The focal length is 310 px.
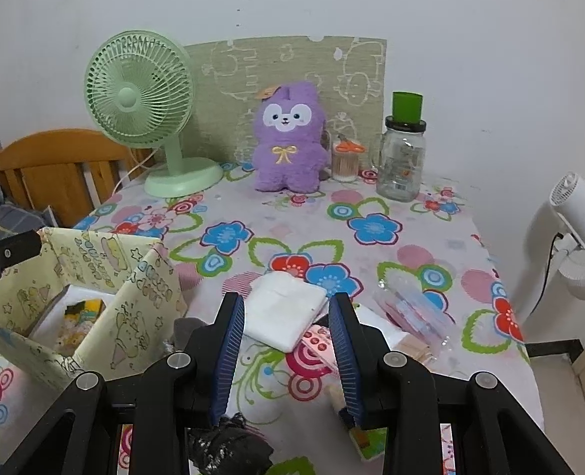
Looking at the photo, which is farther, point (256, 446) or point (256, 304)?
point (256, 304)

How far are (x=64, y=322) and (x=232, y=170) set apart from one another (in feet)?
1.58

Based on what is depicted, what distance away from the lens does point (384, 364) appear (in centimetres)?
7.6

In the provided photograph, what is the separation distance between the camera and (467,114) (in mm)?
533

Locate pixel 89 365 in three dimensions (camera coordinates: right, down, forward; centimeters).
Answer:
(-13.8, 9.0, 16.4)

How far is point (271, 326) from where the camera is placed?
0.915ft

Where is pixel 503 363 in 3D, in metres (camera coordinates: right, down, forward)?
(0.216, 0.131, 0.242)

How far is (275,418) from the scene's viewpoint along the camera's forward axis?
223 millimetres

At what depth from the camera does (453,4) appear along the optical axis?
40.9 cm

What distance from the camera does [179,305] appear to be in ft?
0.99

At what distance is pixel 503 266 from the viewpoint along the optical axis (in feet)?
2.33

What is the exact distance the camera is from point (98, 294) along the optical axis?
12.65 inches

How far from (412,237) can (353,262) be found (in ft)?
0.36

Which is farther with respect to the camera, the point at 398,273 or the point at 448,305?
the point at 398,273

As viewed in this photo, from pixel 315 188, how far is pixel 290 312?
306mm

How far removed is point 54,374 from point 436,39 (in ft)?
2.42

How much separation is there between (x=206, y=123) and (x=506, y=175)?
70.9cm

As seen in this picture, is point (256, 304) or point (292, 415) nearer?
point (292, 415)

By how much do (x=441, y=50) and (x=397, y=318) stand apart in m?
0.52

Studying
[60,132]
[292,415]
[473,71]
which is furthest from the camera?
[60,132]

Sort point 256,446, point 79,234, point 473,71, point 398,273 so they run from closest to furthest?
point 256,446, point 79,234, point 398,273, point 473,71

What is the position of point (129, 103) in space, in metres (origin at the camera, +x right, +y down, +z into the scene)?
(-0.262, -0.213, 0.411)

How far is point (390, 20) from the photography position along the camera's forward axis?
0.46 metres
